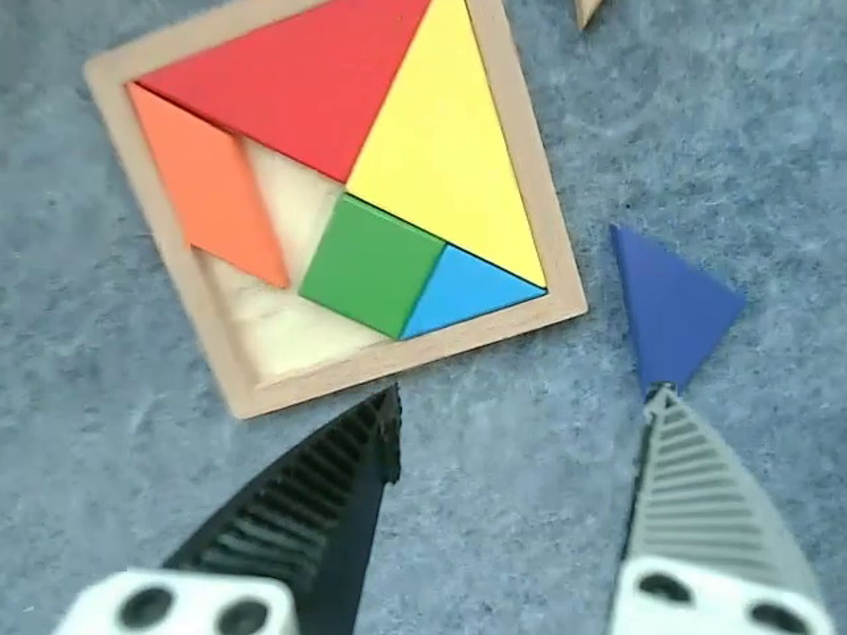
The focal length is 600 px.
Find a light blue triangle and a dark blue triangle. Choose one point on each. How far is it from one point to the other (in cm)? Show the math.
Light blue triangle: at (470, 293), depth ~ 18.6 cm
Dark blue triangle: at (668, 311), depth ~ 18.3 cm
Gap across the image ~ 6.1 cm
Depth gap = 18.6 - 18.3 = 0.3 cm
Total distance = sqrt(gap across the image**2 + depth gap**2) = sqrt(6.1**2 + 0.3**2) = 6.1 cm
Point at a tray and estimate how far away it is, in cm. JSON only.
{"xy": [232, 359], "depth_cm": 19.7}
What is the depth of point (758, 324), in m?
0.192
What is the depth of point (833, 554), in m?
0.212
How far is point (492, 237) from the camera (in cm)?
18.0
